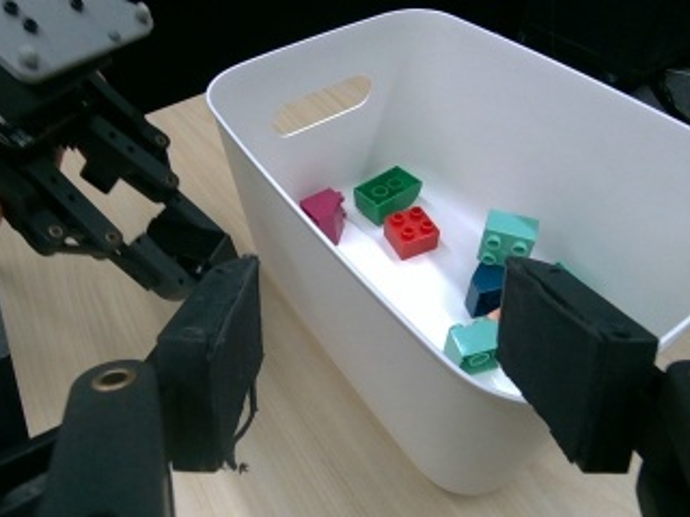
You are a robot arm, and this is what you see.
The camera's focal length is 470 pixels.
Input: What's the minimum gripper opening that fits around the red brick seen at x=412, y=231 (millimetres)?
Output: about 35 millimetres
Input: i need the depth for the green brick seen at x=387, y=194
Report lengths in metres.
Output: about 0.378 metres
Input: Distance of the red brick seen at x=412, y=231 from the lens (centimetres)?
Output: about 35.2 centimetres
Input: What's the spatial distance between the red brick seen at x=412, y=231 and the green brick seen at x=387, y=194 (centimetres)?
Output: about 4.4 centimetres
